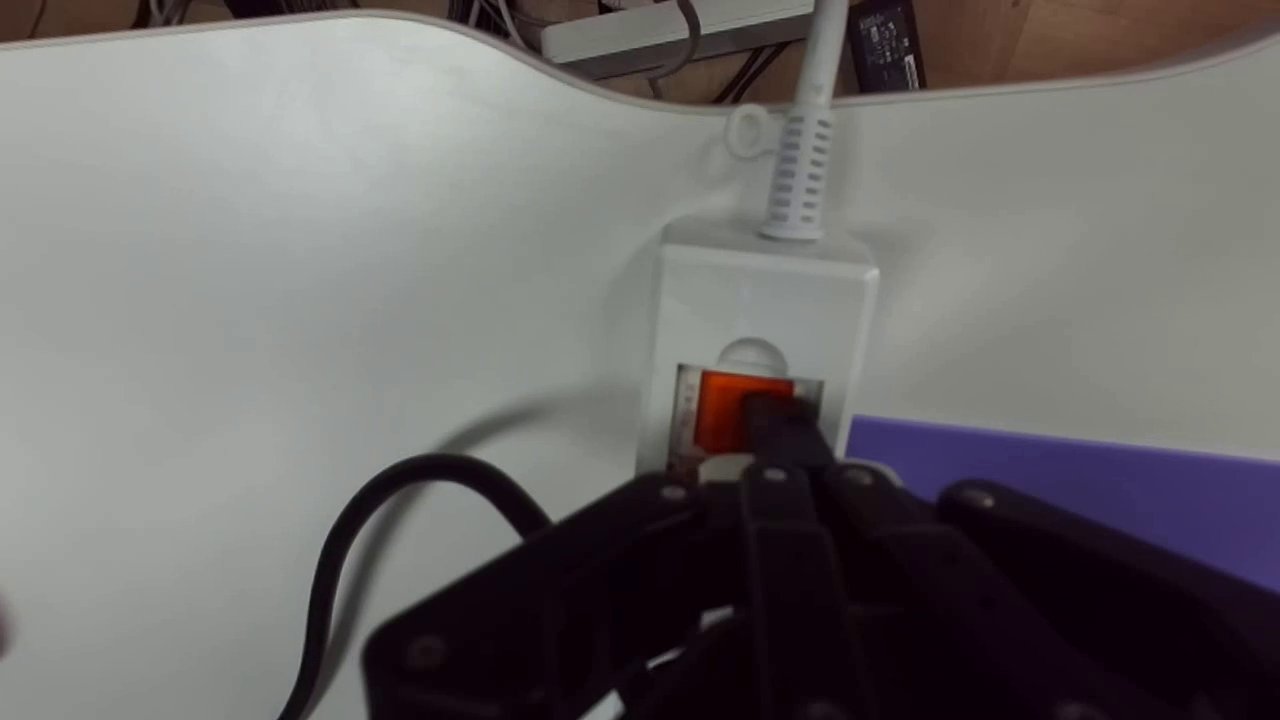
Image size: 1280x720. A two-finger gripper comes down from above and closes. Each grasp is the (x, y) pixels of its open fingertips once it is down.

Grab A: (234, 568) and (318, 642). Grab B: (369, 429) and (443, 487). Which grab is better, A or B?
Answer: B

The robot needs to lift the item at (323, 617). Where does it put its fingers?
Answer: [[337, 451], [421, 524]]

